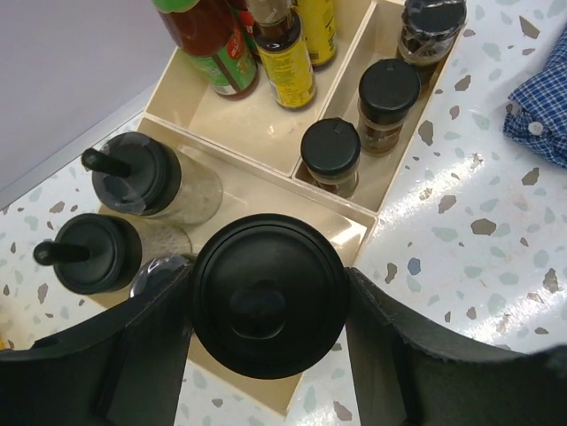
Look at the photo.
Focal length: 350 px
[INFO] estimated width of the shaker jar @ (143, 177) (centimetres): 5.7
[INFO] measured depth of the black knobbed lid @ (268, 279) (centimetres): 12.2
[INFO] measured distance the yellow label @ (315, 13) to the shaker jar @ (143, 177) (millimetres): 186
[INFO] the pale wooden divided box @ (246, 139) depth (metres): 0.359
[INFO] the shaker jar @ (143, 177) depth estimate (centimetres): 25.0
